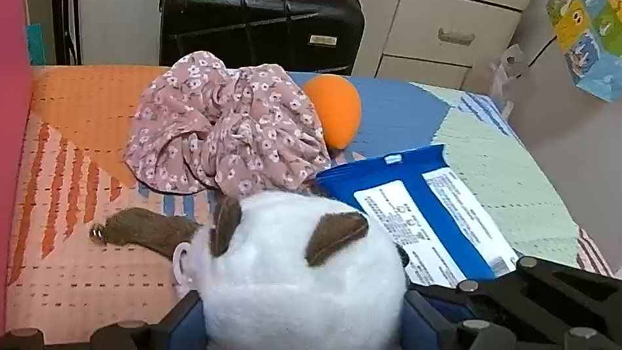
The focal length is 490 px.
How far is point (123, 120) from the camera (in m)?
0.285
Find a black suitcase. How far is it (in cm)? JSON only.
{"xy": [261, 18], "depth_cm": 77.5}
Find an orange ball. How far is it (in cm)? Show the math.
Pixel: (339, 106)
Edge pixels: (323, 74), (351, 140)
Size in pixels = sqrt((351 - 323)**2 + (140 - 74)**2) = 72 px
True size ~ 4.4 cm
Depth = focal length * true size / size in pixels = 490 * 4.4 / 72 = 29.9 cm
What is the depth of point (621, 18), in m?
0.656
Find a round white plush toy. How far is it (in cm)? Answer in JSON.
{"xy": [294, 300], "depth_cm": 13.4}
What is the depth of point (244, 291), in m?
0.138
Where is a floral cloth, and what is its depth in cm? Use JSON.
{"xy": [228, 129], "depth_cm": 24.0}
